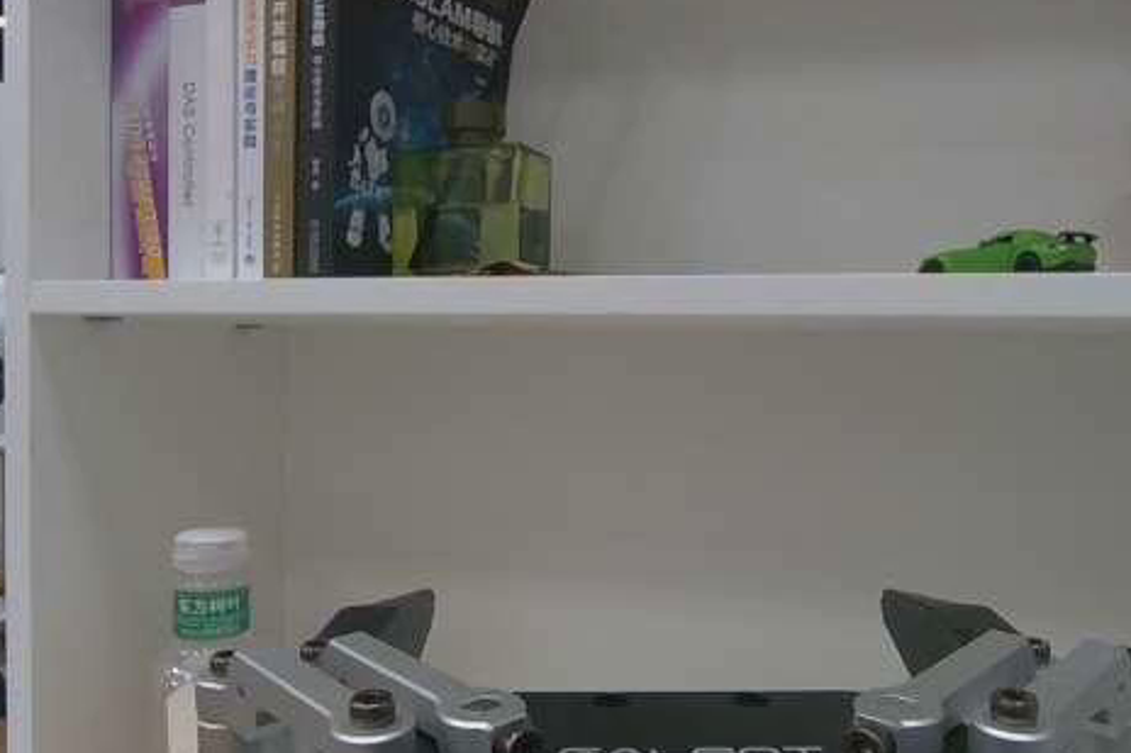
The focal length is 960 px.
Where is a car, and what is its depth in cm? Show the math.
Pixel: (1010, 252)
Edge pixels: (931, 253), (1100, 249)
Size in pixels = sqrt((1100 - 931)**2 + (253 - 249)**2) = 169 px
True size ~ 7.5 cm
Distance = focal length * true size / size in pixels = 960 * 7.5 / 169 = 42.6 cm
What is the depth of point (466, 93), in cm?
65.4
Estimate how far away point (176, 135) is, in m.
0.57
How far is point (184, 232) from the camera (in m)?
0.57
